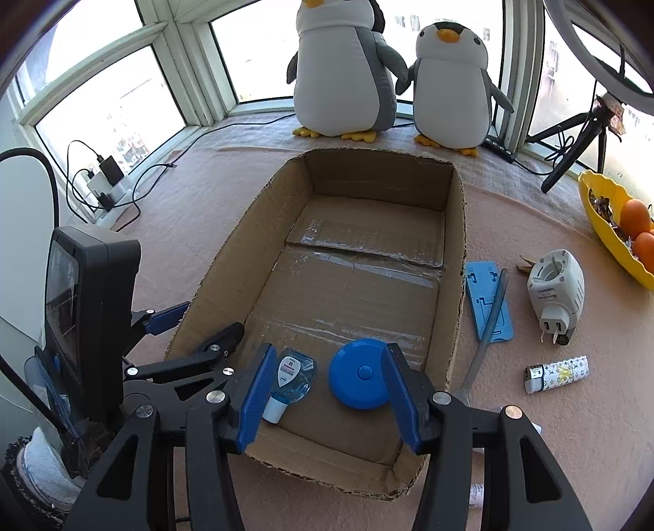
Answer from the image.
<question>Would you say the spot at 362,264 or the spot at 329,484 is farther from the camera?</question>
<answer>The spot at 362,264</answer>
<question>What's the depth of the spot at 303,112 in this frame (cm)? Write numbers in words.</question>
<answer>Thirty-six centimetres</answer>
<question>how far away is the spot at 379,72 from the camera in this shot
Answer in cm. Write numbers in words.</question>
<answer>Twenty-seven centimetres</answer>
<question>What's the distance to the spot at 417,184 from the camera position (cm)? Write numbers in words.</question>
<answer>Twenty-three centimetres</answer>
<question>Give the 3D distance separating the spot at 526,405 and the spot at 303,112. Answer in cm. Write numbers in words.</question>
<answer>Forty-nine centimetres</answer>
